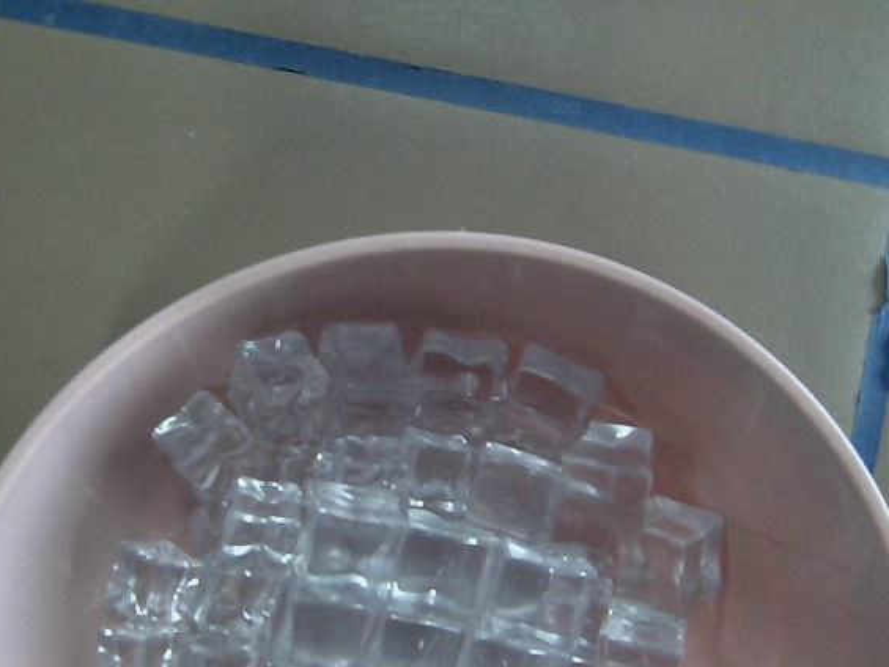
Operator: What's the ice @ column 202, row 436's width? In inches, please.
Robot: 0.8 in
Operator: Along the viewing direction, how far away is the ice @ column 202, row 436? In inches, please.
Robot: 7.3 in
